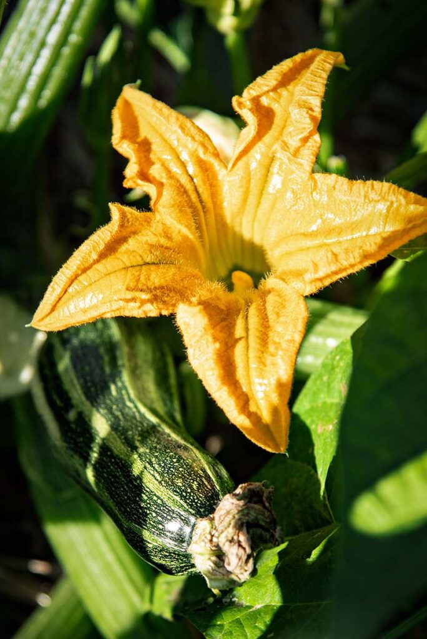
How far from the broad green leaf at (321,410) is the vine stem at (238,60)?
(A) 0.420 metres
(B) 0.104 metres
(C) 0.209 metres
(D) 0.052 metres
Answer: C
Is the gap between the camera and the vine stem at (238,60) smaller than 0.3 metres?
(A) Yes
(B) No
Answer: B
Give me the depth of the ridged petal at (274,145).
(A) 0.216 metres
(B) 0.462 metres
Answer: B
